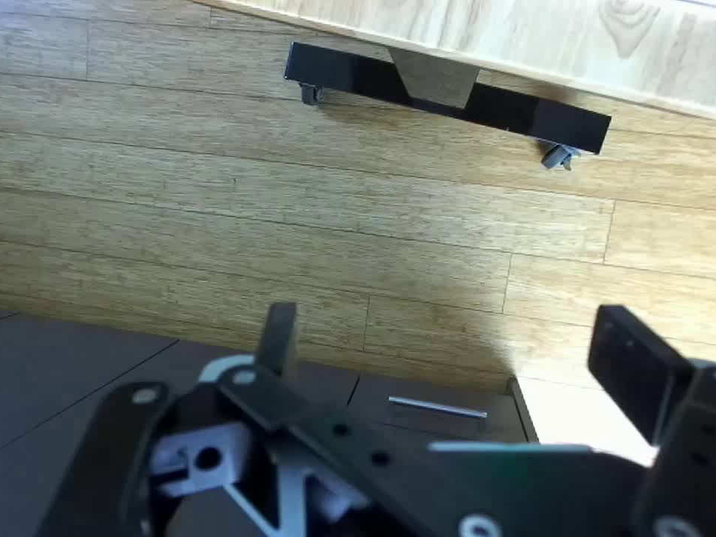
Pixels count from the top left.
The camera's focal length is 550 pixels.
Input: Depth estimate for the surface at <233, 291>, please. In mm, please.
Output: About 1264 millimeters
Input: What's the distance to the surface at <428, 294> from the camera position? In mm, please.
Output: About 1200 millimeters
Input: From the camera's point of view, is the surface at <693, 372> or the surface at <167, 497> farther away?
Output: The surface at <693, 372>
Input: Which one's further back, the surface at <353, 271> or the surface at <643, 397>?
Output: The surface at <353, 271>
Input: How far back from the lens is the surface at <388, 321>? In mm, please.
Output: About 1222 millimeters
